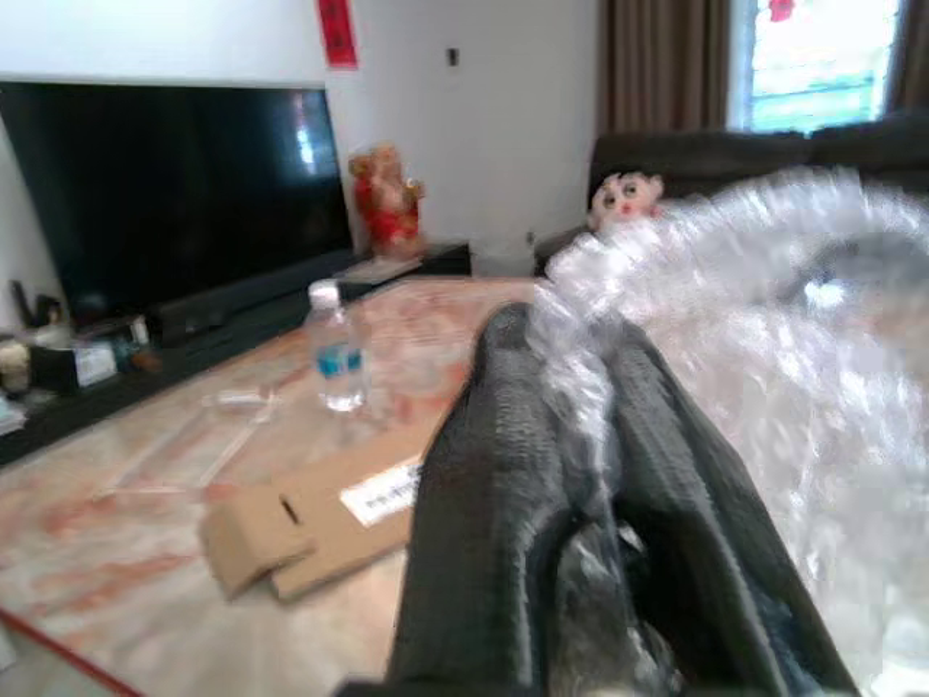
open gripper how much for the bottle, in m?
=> 0.051
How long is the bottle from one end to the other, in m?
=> 0.140
